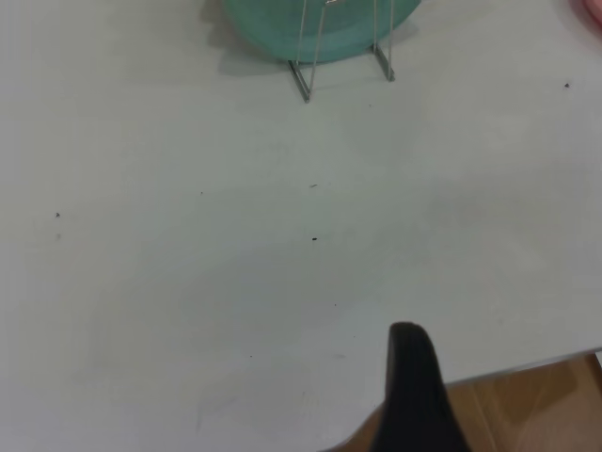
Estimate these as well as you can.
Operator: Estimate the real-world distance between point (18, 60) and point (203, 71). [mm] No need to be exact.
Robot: 175 mm
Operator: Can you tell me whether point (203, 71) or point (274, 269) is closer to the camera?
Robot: point (274, 269)
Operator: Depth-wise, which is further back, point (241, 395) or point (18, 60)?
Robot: point (18, 60)
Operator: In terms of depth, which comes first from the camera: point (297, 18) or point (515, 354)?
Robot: point (515, 354)
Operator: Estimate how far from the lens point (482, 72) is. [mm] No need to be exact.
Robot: 553 mm
